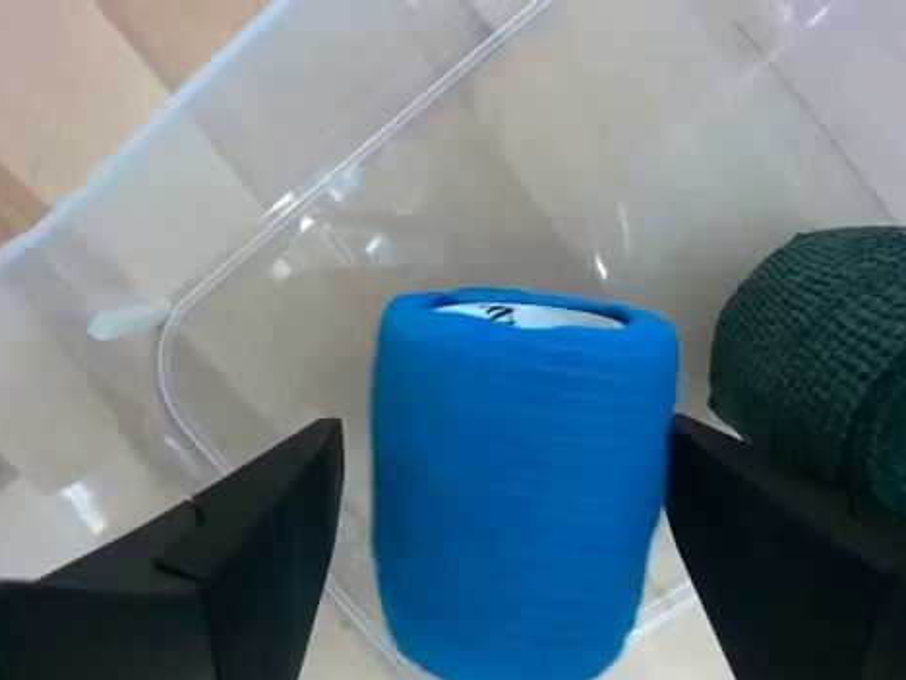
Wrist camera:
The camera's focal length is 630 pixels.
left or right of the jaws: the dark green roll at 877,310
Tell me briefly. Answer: From what I can see, right.
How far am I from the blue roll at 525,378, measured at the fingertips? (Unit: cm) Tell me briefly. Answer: About 2.9 cm from the blue roll at 525,378.
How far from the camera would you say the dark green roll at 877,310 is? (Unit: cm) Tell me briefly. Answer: Around 8.0 cm.
